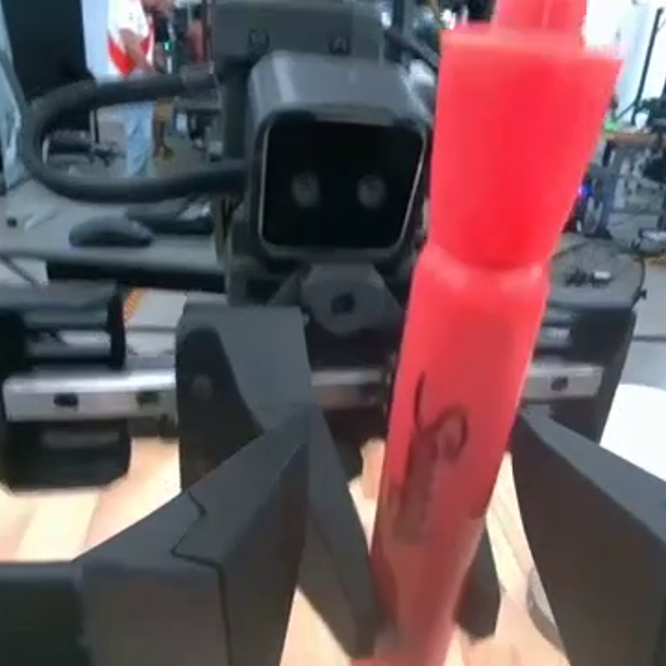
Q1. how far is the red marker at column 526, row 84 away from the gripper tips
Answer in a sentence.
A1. The red marker at column 526, row 84 sits 0.068 m from the gripper's fingertips.

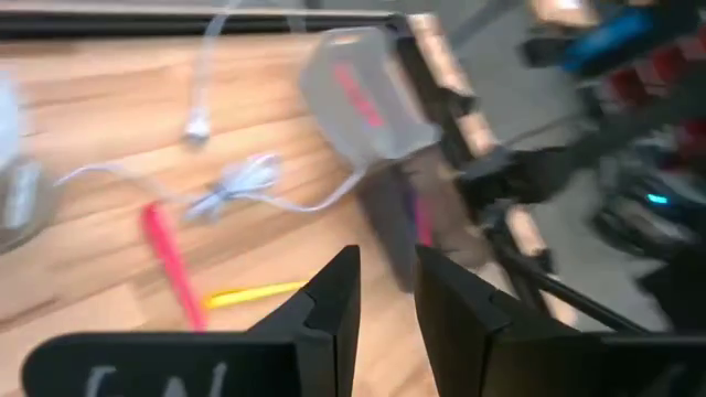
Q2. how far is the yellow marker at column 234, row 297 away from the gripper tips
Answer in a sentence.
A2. The yellow marker at column 234, row 297 sits 0.311 m from the gripper's fingertips.

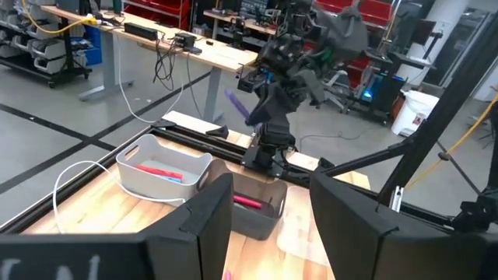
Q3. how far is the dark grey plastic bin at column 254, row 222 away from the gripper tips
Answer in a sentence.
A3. The dark grey plastic bin at column 254, row 222 sits 0.444 m from the gripper's fingertips.

